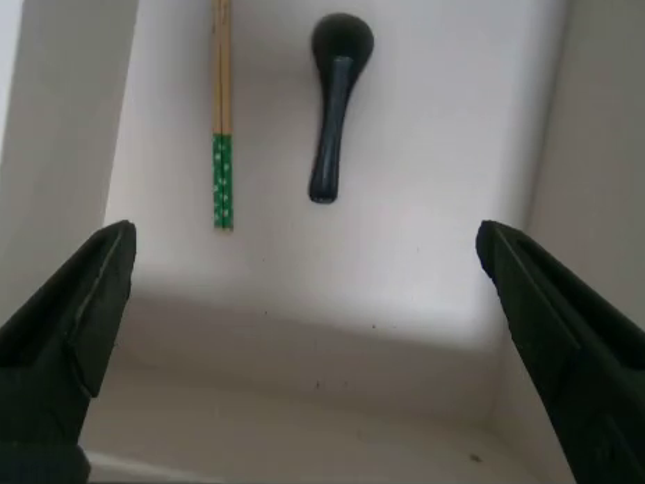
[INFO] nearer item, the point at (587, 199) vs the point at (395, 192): The point at (587, 199).
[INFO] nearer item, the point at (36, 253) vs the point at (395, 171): The point at (36, 253).
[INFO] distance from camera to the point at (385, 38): 13.9 in.
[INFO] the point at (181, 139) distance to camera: 13.5 in.
